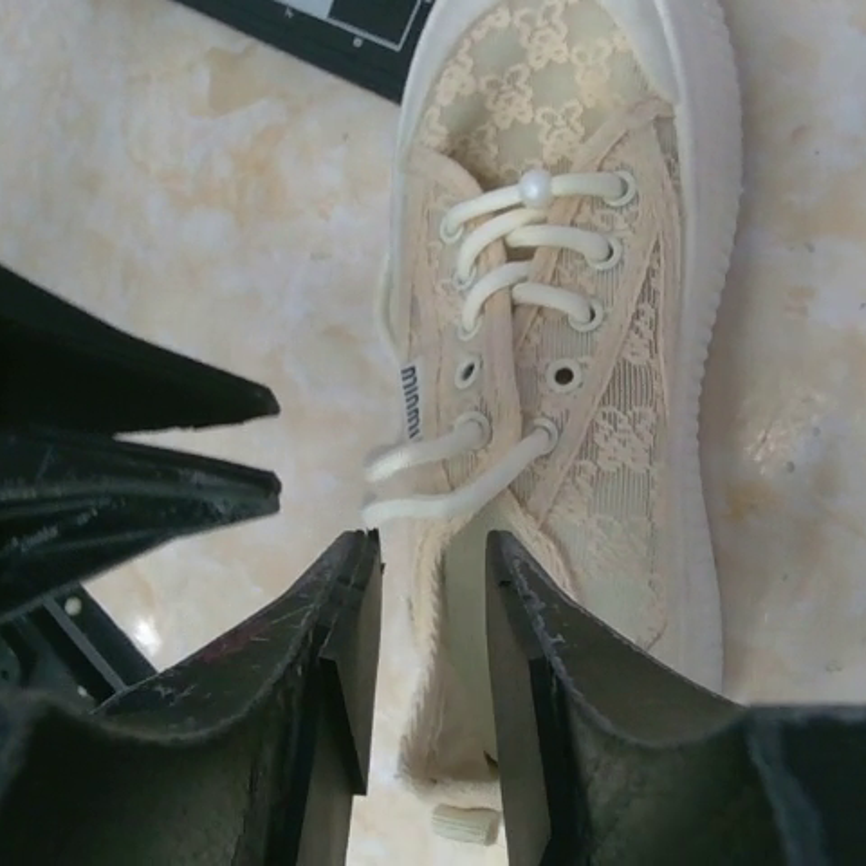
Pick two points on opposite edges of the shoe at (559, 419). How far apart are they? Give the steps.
Real span ≈ 7.6 cm
Endpoints: (405, 413), (699, 425)
Span in pixels = √((699 - 405)² + (425 - 413)²) = 294 px
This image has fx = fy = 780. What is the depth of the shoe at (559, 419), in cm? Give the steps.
Depth = focal length · real span / span in pixels = 780 · 7.6 / 294 = 20.2 cm
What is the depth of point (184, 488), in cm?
17.3
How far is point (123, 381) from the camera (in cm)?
18.5
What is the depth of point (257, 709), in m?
0.066
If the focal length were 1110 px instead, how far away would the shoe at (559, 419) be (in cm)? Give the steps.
Depth = focal length · real span / span in pixels = 1110 · 7.6 / 294 = 28.7 cm
